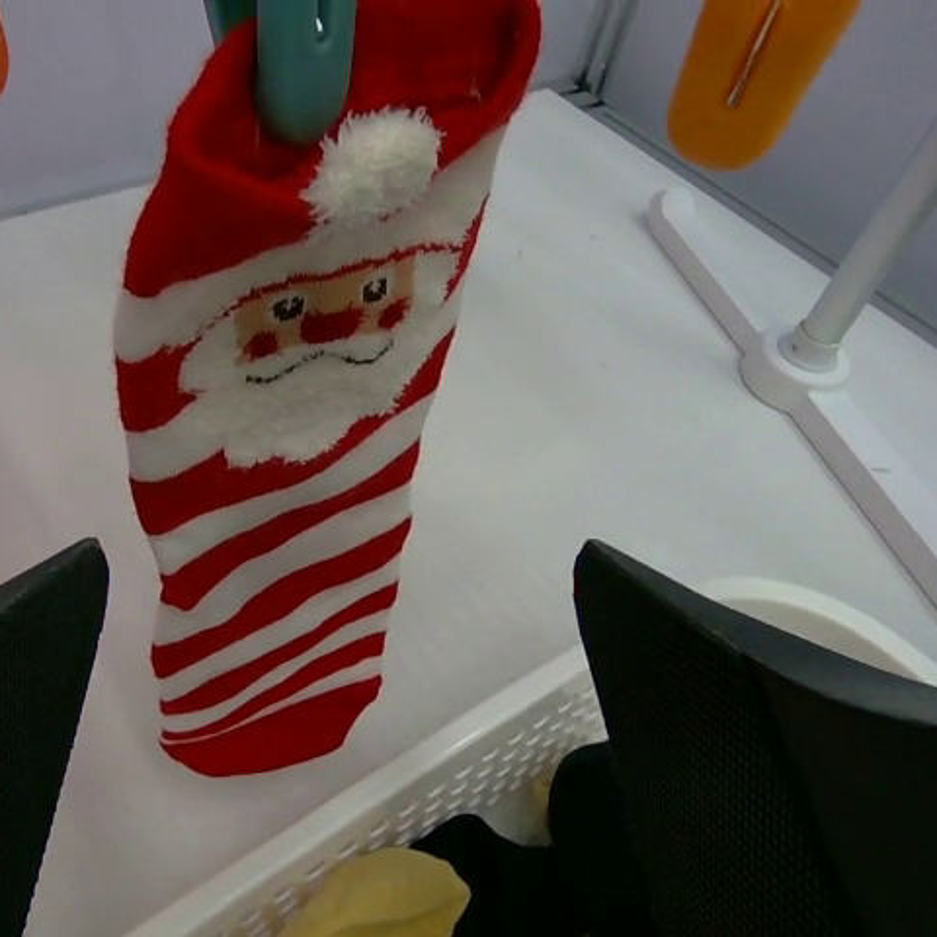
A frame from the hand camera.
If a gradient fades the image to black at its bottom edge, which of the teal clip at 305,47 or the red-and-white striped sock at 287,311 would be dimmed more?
the red-and-white striped sock

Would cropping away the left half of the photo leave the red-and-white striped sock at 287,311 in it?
no

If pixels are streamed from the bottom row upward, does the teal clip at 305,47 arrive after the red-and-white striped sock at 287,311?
yes

